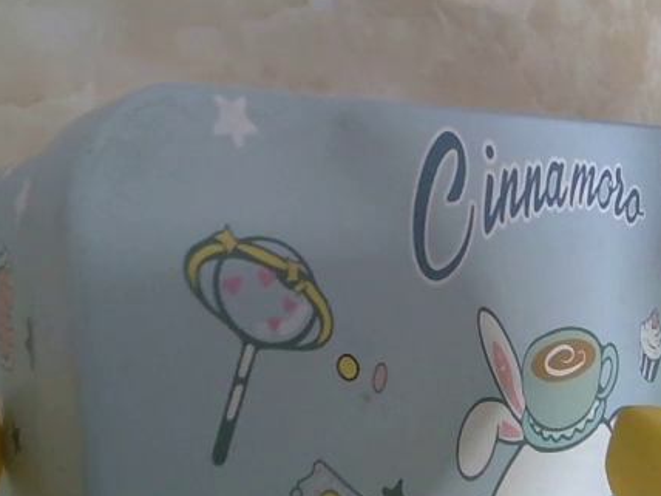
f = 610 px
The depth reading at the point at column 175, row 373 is 65 millimetres.
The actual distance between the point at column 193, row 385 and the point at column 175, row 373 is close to 3 millimetres.
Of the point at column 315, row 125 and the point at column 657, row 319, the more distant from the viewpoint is the point at column 657, row 319.
